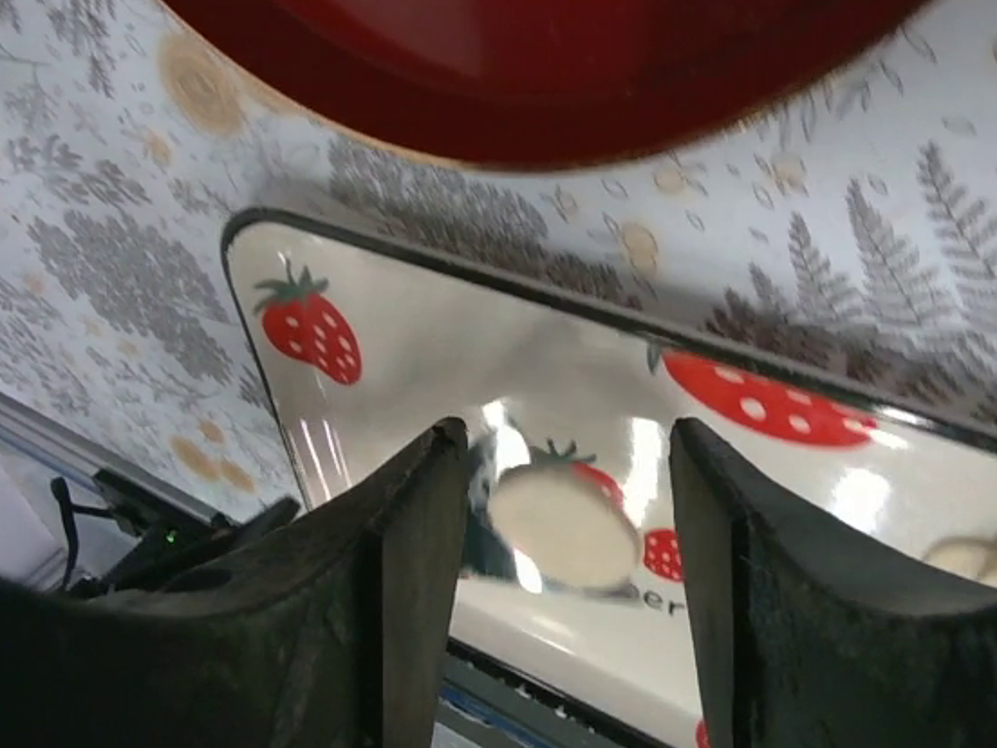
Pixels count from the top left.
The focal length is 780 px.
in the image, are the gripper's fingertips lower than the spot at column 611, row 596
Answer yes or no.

No.

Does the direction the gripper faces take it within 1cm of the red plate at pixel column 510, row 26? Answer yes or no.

no

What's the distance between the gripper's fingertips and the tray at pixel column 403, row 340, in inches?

About 7.1in straight-line.

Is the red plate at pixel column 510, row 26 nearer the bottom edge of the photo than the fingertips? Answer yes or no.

No.

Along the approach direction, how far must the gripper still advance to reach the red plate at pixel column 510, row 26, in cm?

The red plate at pixel column 510, row 26 is 11.3cm ahead.

